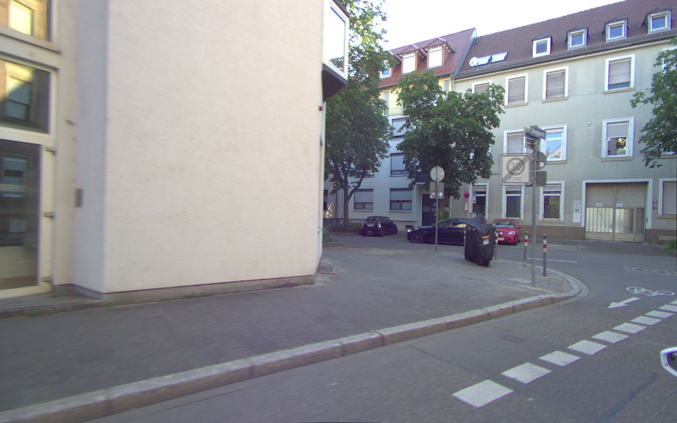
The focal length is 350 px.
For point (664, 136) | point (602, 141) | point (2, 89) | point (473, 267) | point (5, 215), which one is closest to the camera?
point (2, 89)

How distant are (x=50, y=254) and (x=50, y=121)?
1926 mm

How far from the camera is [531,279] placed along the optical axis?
8148 mm

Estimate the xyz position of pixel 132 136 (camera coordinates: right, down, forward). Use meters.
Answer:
(-3.01, -1.07, 5.00)

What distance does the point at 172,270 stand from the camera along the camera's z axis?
17.5 ft

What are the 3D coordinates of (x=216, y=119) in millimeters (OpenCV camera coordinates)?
(-2039, -1481, 5672)

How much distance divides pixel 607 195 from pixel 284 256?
81.2ft

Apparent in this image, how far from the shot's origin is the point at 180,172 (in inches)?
212

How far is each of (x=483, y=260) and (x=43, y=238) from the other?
10118 mm

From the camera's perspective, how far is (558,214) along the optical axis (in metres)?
23.7

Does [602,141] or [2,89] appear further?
[602,141]

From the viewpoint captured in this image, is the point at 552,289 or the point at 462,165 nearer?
the point at 552,289

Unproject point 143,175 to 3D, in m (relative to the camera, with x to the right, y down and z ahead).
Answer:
(-2.91, -0.54, 5.10)

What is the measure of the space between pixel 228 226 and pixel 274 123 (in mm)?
1924

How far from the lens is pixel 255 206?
6.09m

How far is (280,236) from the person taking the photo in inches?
250

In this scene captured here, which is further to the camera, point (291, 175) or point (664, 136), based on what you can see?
point (664, 136)

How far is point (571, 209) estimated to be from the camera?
2329 cm

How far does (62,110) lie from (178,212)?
2.32 m

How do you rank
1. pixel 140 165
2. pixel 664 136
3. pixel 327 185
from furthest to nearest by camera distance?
1. pixel 327 185
2. pixel 664 136
3. pixel 140 165

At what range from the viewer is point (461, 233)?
13312mm

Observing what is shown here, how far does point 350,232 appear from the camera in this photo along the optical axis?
2553 centimetres

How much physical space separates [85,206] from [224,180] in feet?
6.42
